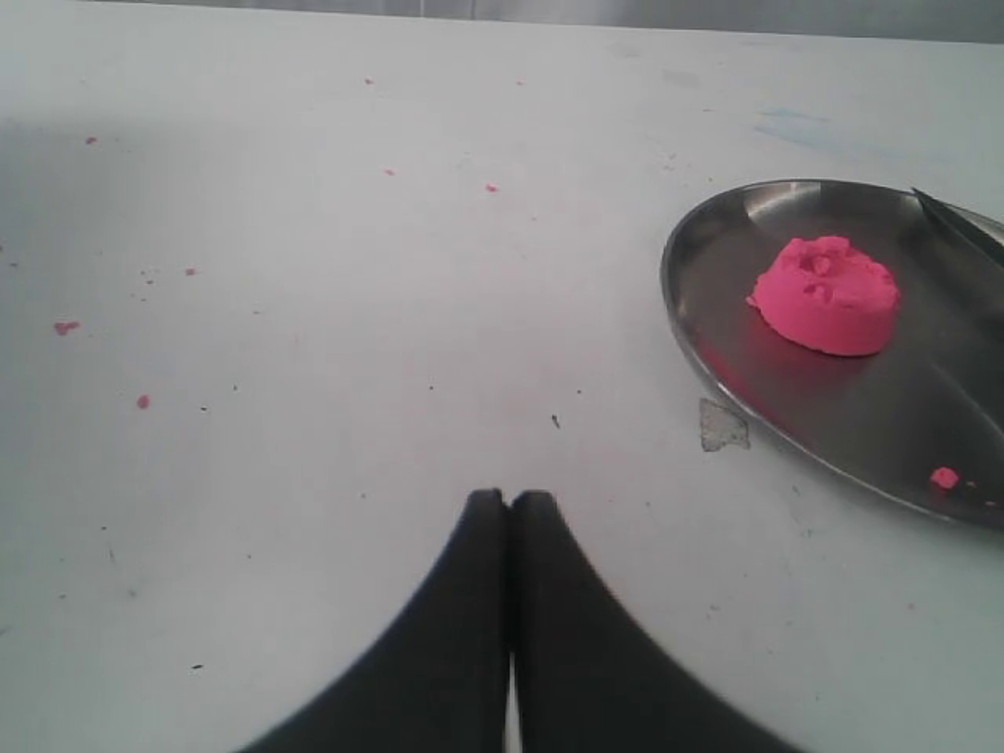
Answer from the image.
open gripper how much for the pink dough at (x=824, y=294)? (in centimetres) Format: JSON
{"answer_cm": 6.4}
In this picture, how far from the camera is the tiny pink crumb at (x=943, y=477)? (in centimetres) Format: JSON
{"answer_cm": 31.6}
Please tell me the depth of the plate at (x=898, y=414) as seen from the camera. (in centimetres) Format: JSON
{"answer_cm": 34.1}
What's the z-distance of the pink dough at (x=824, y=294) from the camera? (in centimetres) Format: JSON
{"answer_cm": 36.4}
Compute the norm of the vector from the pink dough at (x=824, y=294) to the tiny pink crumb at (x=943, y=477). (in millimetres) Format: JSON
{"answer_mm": 95}
